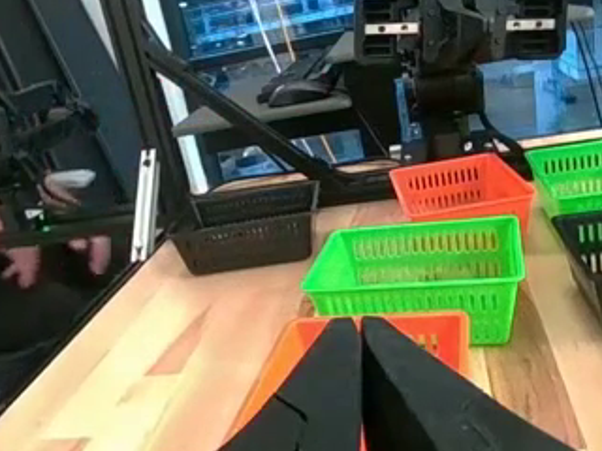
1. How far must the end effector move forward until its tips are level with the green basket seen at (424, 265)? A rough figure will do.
About 37 centimetres.
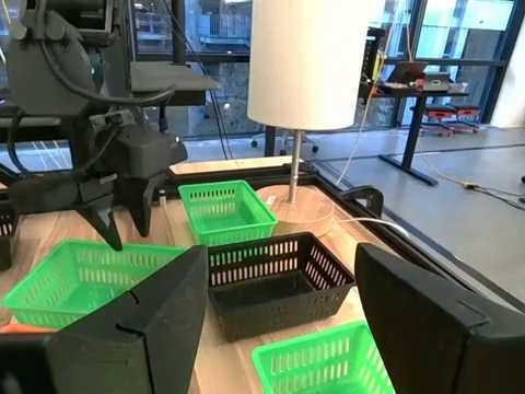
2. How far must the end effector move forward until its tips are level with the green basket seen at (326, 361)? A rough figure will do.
About 15 centimetres.
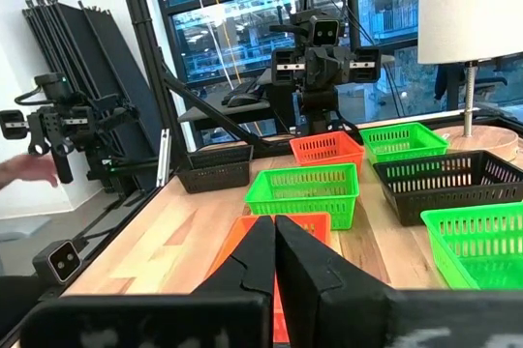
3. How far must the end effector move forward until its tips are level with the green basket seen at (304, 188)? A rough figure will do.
About 37 centimetres.
